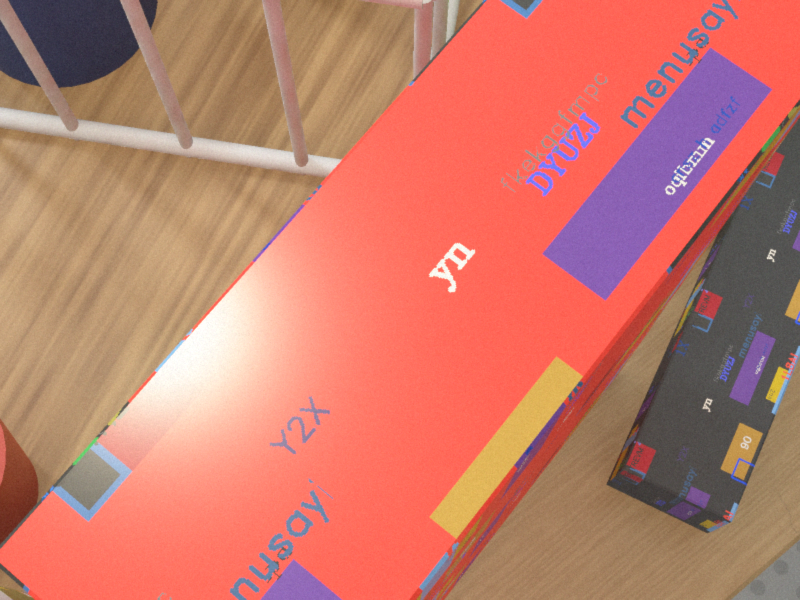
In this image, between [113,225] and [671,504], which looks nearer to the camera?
[671,504]

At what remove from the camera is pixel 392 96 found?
55.4 cm

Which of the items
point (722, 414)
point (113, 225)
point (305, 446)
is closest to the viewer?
point (305, 446)

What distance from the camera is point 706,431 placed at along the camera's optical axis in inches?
18.45

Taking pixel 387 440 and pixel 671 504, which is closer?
pixel 387 440

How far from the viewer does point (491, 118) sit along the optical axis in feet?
0.75

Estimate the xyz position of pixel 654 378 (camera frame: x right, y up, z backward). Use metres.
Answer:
(0.106, -0.033, -0.509)

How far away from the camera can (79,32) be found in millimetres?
518

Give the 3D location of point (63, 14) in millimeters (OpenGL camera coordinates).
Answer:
(-138, 117, -502)

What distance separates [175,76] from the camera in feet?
1.83

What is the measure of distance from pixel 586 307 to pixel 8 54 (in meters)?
0.39

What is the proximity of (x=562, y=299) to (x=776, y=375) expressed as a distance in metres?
0.28

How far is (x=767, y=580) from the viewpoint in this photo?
134.6 cm

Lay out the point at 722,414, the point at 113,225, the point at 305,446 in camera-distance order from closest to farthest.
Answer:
the point at 305,446 < the point at 722,414 < the point at 113,225

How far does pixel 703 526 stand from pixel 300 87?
0.848 feet

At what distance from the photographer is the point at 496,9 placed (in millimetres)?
234

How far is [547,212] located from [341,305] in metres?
0.04

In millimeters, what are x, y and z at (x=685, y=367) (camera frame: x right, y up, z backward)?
(111, -26, -476)

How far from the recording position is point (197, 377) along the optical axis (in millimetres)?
213

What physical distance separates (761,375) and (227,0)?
0.960 ft

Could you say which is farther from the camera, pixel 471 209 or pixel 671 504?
pixel 671 504

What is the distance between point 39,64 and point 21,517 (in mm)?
178

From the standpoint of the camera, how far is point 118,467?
0.21 m
